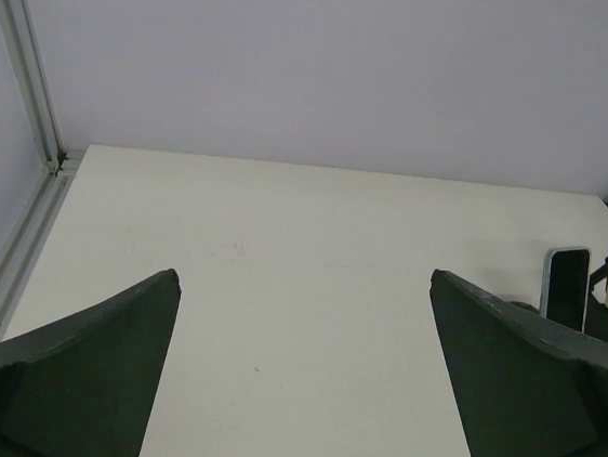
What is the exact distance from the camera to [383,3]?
2.117 ft

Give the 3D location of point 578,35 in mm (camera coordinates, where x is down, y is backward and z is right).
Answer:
(-325, -703, 461)

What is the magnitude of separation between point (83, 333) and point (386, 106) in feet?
2.471

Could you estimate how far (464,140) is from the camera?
84.1 centimetres

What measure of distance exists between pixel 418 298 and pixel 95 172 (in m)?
0.564

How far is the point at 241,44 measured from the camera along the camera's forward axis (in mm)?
673

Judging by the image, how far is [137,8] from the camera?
2.042 feet

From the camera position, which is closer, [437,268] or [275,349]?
[275,349]

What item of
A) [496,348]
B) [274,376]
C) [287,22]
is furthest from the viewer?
[287,22]

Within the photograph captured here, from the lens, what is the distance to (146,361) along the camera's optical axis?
0.120m

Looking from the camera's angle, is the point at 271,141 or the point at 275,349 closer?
the point at 275,349

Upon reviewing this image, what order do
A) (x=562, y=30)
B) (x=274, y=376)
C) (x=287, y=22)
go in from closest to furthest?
(x=274, y=376), (x=287, y=22), (x=562, y=30)

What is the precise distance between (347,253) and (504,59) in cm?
43.4

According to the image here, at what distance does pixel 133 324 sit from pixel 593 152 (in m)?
1.037

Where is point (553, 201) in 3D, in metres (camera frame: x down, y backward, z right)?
(-0.058, -0.919, 0.547)

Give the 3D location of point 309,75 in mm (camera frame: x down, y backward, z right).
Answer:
(-259, -720, 10)

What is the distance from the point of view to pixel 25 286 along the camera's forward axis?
1.855 feet

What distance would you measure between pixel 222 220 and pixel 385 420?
0.381 metres

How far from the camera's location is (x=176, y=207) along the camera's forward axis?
688 millimetres

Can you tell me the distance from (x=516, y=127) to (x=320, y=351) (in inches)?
23.77

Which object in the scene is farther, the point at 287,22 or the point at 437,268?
the point at 437,268

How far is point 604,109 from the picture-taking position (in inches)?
32.03

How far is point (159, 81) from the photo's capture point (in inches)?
27.85
